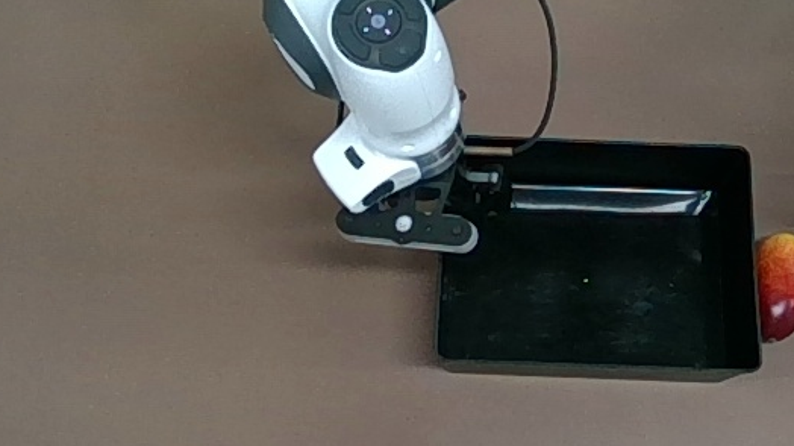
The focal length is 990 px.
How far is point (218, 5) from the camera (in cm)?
121.4
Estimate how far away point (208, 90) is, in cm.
117.8
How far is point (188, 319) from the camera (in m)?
1.085
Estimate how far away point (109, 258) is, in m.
1.108
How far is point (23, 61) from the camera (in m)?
1.187
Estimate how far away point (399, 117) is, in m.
0.730
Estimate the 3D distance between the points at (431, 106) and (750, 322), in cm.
46.9
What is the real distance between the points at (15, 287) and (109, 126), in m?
0.213
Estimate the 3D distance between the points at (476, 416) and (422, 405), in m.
0.059
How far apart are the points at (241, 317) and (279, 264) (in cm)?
7.2
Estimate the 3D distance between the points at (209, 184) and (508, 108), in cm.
35.9
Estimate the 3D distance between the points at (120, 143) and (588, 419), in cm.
61.9
